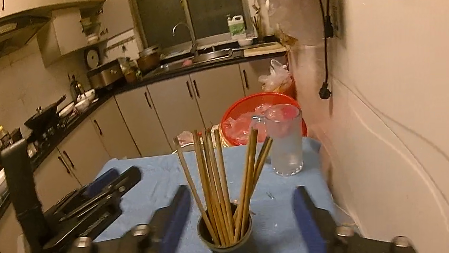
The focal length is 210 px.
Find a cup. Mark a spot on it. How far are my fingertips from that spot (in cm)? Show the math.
Where the fingertips would meet: pixel (242, 192), depth ≈ 12.9 cm
Cup: pixel (281, 118), depth ≈ 40.7 cm
Ahead = object depth - fingertip depth = 40.7 - 12.9 = 27.8 cm
Right of the fingertips ≈ 8.0 cm
Down from the fingertips ≈ -6.8 cm
Straight-line distance = sqrt(ahead^2 + right^2 + down^2) = sqrt(27.8^2 + 8.0^2 + (-6.8)^2) = 29.7 cm
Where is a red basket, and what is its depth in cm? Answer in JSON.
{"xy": [249, 103], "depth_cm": 94.0}
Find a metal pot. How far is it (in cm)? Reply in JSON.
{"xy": [148, 61], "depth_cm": 169.2}
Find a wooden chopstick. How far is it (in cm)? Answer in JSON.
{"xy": [202, 210], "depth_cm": 29.4}
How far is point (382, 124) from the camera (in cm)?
32.7
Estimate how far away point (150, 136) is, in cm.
171.4
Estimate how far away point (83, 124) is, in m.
1.122
